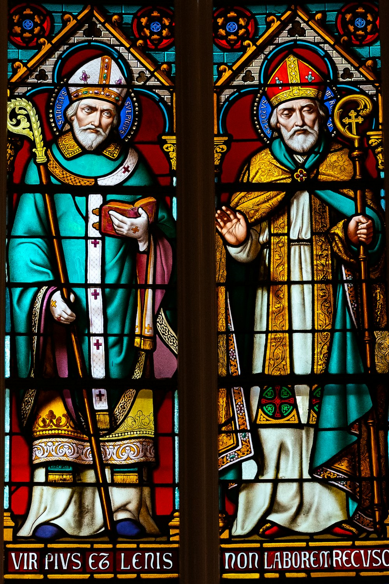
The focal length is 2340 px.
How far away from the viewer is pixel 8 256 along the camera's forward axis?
9820 mm

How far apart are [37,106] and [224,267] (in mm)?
1128

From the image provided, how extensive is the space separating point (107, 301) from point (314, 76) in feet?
4.85

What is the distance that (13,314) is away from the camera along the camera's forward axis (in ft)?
31.8

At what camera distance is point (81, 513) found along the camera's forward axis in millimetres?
9281

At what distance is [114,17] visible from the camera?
10492mm

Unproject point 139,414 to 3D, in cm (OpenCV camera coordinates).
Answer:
(-22, 50, 952)

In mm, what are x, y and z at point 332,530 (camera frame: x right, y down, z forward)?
(547, 950, 9312)

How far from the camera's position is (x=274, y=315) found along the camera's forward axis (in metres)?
9.74

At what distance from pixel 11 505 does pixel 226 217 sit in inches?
62.8

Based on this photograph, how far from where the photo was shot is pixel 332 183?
33.2ft

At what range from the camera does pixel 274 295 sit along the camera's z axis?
9.80 metres

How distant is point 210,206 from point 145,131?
0.74 metres

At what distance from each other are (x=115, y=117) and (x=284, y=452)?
174 cm

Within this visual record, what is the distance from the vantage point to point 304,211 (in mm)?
10023

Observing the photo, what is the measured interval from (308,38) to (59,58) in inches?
44.5

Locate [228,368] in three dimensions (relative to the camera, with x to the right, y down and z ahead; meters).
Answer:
(0.14, 0.31, 9.62)

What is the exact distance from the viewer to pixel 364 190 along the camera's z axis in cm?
1015
